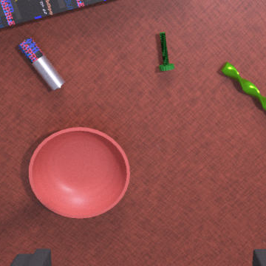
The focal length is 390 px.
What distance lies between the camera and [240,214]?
0.433m

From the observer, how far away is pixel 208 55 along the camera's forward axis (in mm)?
372

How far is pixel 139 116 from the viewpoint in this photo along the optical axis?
38.8 centimetres

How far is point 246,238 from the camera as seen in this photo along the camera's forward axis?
44.4cm

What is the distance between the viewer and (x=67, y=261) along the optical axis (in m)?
0.438

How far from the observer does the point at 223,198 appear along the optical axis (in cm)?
42.5

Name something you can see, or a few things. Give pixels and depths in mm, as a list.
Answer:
- bowl (79, 172): 400 mm
- bolt (165, 54): 361 mm
- battery (41, 63): 352 mm

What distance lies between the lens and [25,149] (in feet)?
1.288

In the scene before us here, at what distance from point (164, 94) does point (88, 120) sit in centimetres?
8.0

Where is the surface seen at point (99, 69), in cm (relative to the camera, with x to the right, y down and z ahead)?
(-3.2, -6.0, 37.1)

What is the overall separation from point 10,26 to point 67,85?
71 millimetres

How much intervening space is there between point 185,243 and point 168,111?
0.160 meters

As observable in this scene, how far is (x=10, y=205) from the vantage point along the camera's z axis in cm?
41.1

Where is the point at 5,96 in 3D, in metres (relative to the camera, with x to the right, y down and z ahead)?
(-0.120, -0.035, 0.374)
